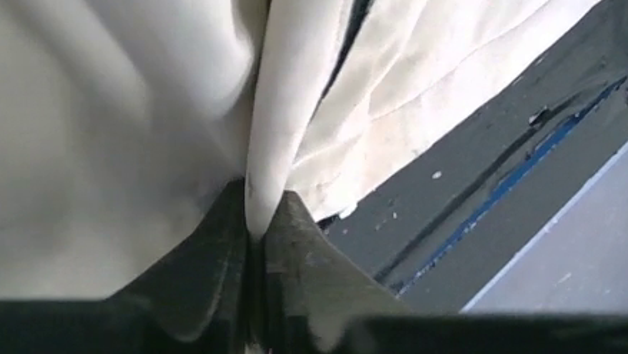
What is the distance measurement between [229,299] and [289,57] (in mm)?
57

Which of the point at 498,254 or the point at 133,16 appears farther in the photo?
the point at 498,254

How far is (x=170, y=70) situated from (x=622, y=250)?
41.2 cm

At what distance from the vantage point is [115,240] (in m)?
0.132

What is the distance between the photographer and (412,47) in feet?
0.540

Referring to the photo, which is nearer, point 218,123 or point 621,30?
point 218,123

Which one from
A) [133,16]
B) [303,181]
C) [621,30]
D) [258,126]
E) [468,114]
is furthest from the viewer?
[621,30]

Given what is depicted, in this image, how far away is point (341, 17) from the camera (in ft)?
0.400

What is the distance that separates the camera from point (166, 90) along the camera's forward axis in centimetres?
12.2

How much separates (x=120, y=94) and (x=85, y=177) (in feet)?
0.059

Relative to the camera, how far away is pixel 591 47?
248mm

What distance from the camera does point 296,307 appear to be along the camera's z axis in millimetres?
78

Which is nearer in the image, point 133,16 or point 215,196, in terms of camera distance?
point 133,16

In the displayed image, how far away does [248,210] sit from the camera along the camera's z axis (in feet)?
0.427

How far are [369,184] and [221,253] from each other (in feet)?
0.290

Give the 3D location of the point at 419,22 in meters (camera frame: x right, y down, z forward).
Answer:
(0.028, -0.041, 0.161)

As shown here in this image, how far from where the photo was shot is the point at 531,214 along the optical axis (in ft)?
0.959

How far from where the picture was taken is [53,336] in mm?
32

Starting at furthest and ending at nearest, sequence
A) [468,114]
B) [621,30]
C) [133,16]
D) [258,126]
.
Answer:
[621,30], [468,114], [258,126], [133,16]

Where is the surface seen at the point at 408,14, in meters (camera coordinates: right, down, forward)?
(0.024, -0.041, 0.154)

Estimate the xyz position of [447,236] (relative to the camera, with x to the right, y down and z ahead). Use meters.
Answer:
(0.051, 0.023, 0.247)

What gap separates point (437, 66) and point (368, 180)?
0.125ft

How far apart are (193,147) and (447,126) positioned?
90 millimetres
